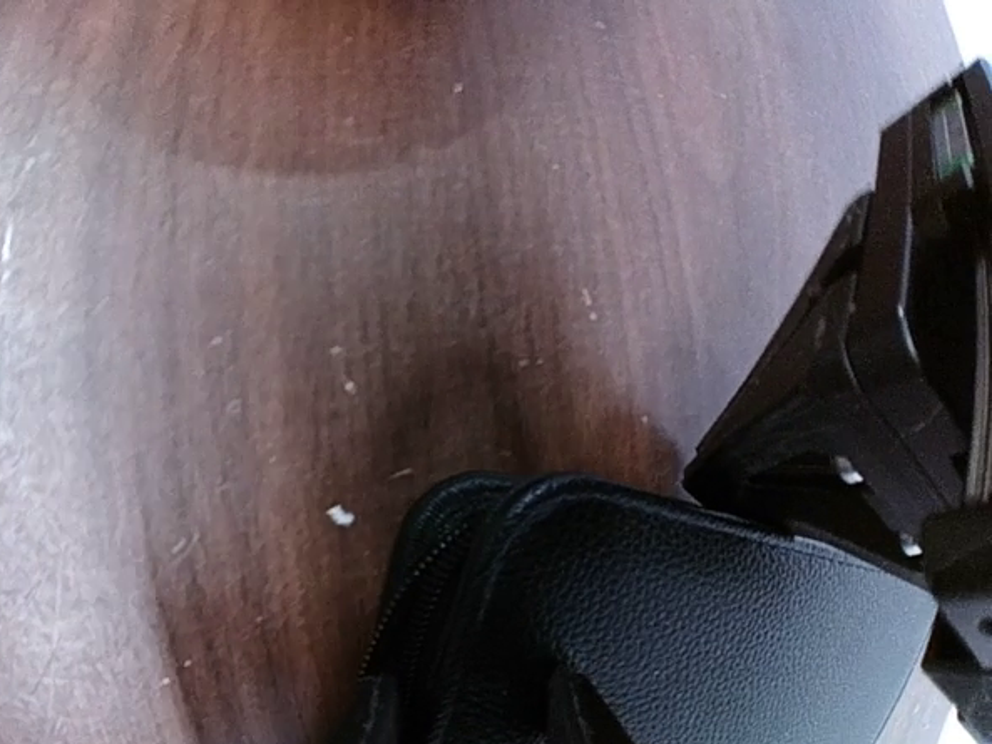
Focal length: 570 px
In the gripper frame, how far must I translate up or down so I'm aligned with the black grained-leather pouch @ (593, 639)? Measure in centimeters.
up: 0.5

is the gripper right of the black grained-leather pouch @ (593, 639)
no

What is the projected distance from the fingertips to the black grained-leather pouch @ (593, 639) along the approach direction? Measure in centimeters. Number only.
1.0

